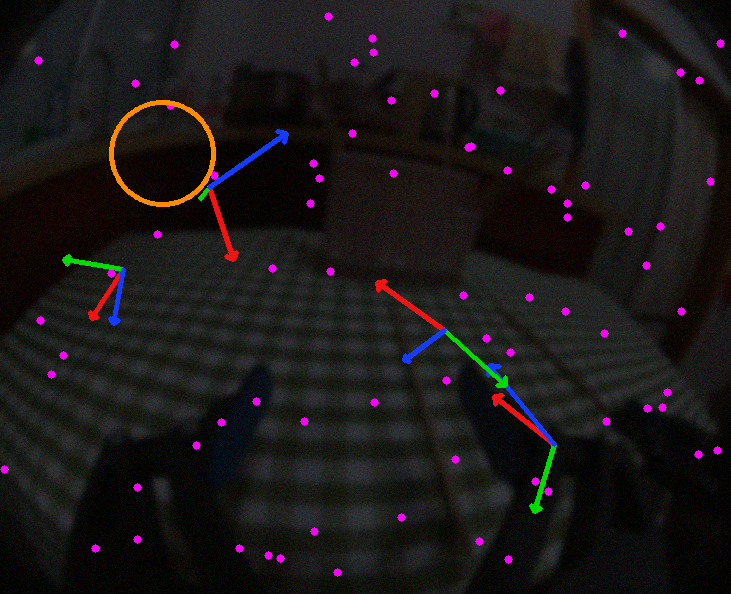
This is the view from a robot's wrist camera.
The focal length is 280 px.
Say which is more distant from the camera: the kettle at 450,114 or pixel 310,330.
the kettle at 450,114
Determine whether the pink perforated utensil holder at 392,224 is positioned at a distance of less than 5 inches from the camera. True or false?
false
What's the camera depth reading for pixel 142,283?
10.2 inches
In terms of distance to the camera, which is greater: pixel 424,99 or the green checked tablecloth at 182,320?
pixel 424,99
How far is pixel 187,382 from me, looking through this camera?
6.7 inches
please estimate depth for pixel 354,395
7.6 inches
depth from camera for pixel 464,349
10.0 inches
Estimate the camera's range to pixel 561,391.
8.3 inches
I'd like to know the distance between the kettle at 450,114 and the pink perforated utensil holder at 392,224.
26.5 inches
